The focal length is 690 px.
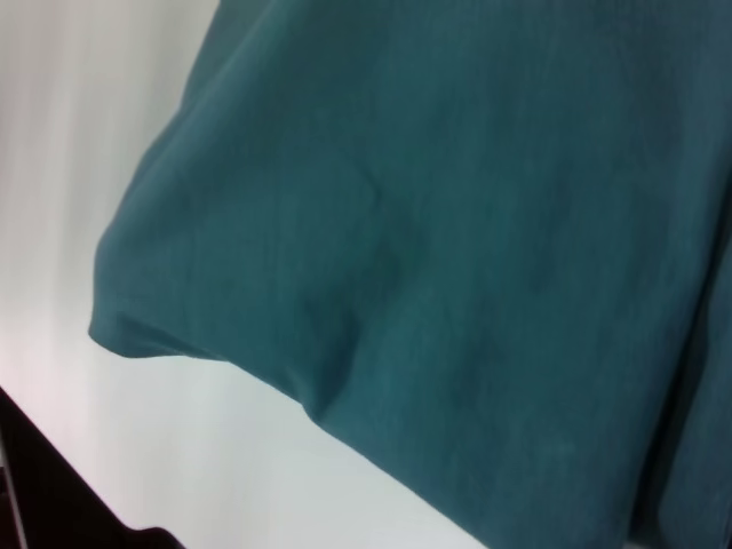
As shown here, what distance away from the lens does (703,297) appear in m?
0.183

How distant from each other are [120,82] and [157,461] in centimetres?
24.1

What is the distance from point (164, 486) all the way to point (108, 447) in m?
0.078

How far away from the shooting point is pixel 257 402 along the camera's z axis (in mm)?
336

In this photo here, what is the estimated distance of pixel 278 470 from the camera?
32.1 cm

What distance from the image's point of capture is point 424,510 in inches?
9.96

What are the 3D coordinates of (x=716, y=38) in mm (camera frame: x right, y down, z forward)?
(87, -61, 177)

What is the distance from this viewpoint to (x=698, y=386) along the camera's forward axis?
7.14 inches

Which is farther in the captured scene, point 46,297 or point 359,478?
point 46,297

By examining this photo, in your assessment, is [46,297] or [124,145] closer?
[124,145]

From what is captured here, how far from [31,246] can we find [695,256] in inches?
21.12

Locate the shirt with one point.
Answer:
(458,229)

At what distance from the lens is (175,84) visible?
0.402 m

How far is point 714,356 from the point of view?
0.178 m

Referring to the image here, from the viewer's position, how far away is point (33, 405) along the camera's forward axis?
1.856ft

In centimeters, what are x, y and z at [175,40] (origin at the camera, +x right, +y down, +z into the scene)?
(-11.2, -13.6, 39.9)

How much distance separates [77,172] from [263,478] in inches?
11.55

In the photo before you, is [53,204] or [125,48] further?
[53,204]
